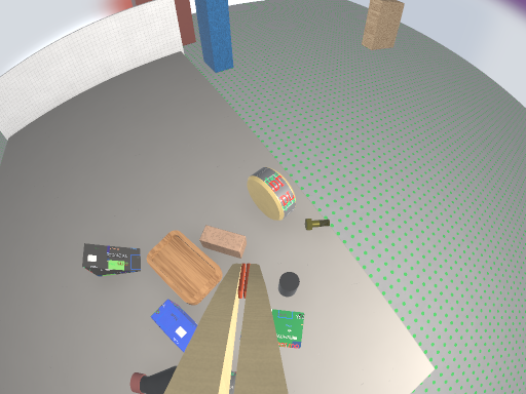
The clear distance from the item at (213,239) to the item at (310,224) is 99 mm.
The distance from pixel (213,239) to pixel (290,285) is 133 mm.
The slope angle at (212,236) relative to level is 1 deg.
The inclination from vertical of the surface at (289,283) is 89 deg.
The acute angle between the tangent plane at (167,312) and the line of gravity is 90 deg.
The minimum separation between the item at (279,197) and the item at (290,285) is 86 mm.
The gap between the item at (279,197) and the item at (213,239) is 56 mm.
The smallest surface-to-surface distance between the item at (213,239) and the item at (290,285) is 71 mm.
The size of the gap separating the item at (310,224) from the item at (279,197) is 26 mm.
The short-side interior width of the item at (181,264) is 60 mm.
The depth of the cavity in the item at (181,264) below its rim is 9 mm.
